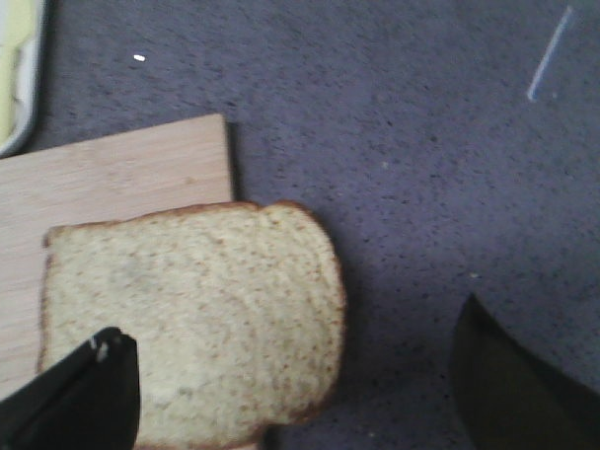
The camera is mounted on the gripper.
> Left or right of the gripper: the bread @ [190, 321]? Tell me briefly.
The bread @ [190, 321] is positioned to the gripper's left.
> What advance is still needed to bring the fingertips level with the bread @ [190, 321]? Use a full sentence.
Along the tool axis, the bread @ [190, 321] sits beyond the tool tip by 9.8 centimeters.
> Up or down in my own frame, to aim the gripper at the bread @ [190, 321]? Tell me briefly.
Move the gripper down.
